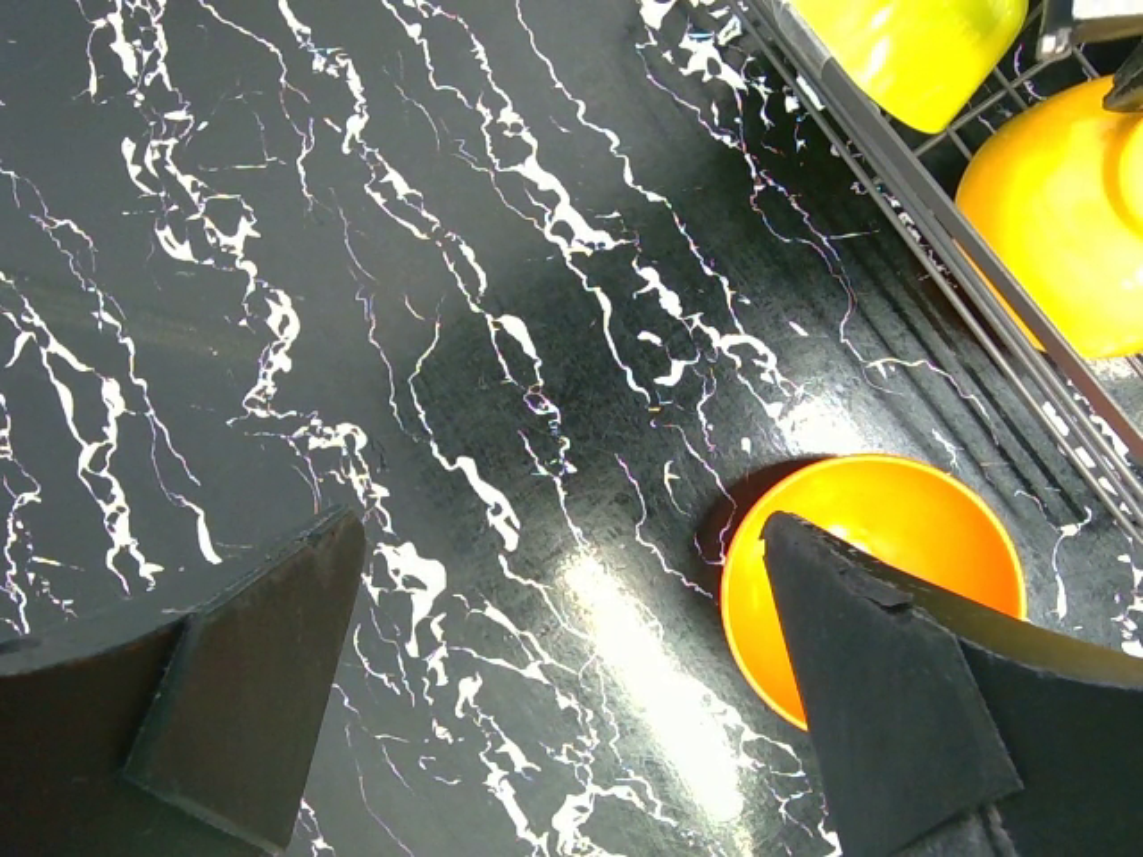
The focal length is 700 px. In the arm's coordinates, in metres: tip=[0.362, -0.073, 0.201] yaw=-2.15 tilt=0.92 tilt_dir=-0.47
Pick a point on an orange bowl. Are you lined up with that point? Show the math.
Orange bowl: pixel (895, 507)
Where the gripper would land if lowered vertically: (621, 495)
Offset right in the picture ≈ 0.117 m
Offset up in the picture ≈ -0.002 m
Picture right, in the arm's axes = (cos(yaw), sin(yaw)) = (cos(-2.15), sin(-2.15)) = (-0.547, -0.837)
Picture up, in the arm's axes = (-sin(yaw), cos(yaw)) = (0.837, -0.547)
Move = offset right · picture right + offset up · picture up = 0.117 · (-0.547, -0.837) + (-0.002) · (0.837, -0.547) = (-0.066, -0.097) m
Goal = tip + move = (0.362, -0.073) + (-0.066, -0.097) = (0.296, -0.170) m
Length of the move = √((-0.066)² + (-0.097)²) = 0.117 m
Lined up (within 0.02 m)? 0.117 ≥ 0.02, so no
